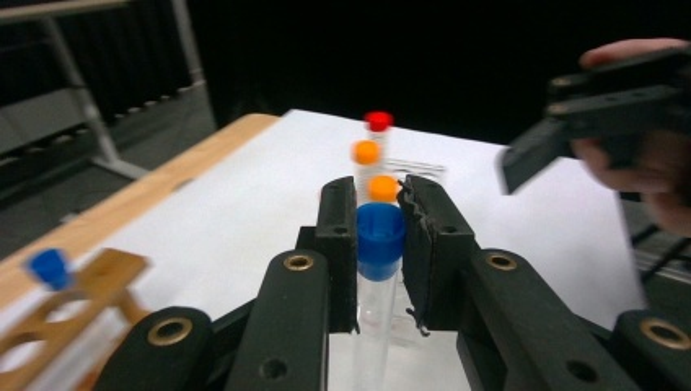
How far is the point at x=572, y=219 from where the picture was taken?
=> 38.7 centimeters
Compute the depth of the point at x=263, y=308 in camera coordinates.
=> 5.7 centimeters
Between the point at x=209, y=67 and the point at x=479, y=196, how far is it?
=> 128.0 centimeters
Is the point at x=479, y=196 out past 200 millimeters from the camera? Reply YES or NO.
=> YES
